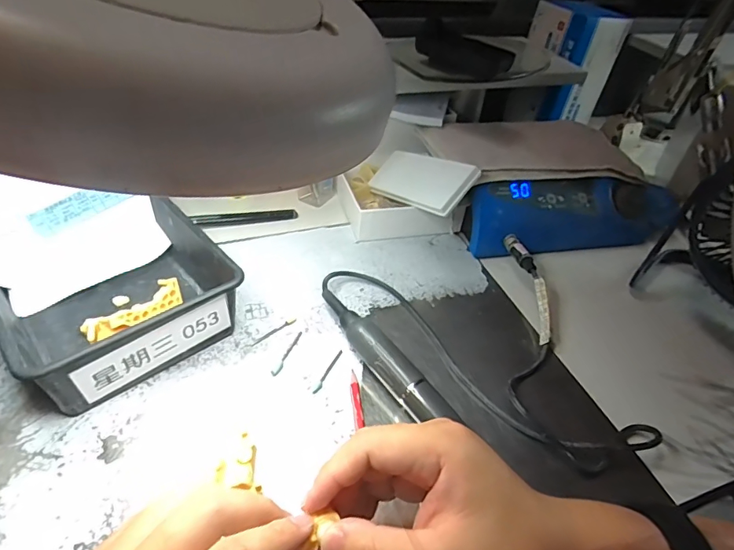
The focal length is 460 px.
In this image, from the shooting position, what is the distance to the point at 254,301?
1.403 ft

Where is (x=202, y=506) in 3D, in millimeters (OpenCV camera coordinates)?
(-69, 97, 191)

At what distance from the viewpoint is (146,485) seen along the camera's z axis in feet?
0.973

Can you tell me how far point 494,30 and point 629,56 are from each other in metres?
0.982

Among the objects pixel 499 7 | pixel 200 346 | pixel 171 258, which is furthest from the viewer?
pixel 499 7

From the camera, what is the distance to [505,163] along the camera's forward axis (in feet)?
1.636

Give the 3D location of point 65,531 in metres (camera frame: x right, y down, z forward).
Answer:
(-0.181, 0.154, 0.275)

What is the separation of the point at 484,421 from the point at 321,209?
0.309m

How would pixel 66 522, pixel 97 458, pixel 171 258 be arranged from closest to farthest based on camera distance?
pixel 66 522 → pixel 97 458 → pixel 171 258

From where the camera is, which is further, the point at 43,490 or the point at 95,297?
the point at 95,297

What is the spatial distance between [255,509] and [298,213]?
0.383m

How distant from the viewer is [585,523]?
0.762ft

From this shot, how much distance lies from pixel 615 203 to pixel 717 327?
0.540ft

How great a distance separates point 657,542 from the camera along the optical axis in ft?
0.770

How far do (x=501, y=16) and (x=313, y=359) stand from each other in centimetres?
163.2

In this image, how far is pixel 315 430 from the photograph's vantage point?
334 millimetres

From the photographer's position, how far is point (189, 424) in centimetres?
32.9

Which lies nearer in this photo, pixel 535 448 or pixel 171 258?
pixel 535 448

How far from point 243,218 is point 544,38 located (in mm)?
488

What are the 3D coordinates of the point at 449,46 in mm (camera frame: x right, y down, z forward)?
(96, -264, 530)

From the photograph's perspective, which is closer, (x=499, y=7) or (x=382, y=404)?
(x=382, y=404)

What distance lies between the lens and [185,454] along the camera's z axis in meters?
0.312

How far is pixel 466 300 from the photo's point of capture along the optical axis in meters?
0.453
